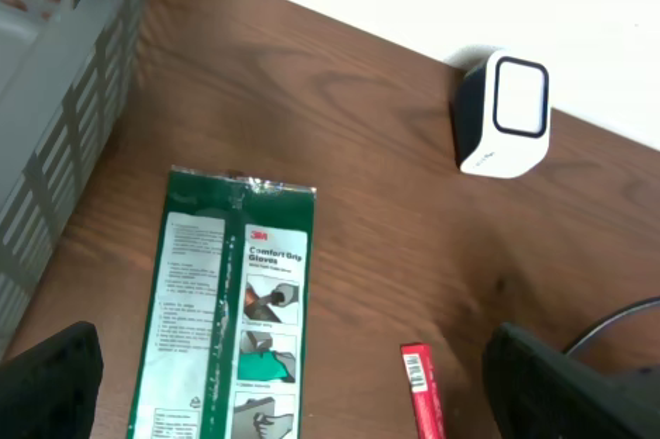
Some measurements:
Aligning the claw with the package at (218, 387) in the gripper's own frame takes 5.9 centimetres left and 24.3 centimetres down.
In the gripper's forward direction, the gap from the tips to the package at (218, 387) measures 19.4 centimetres.
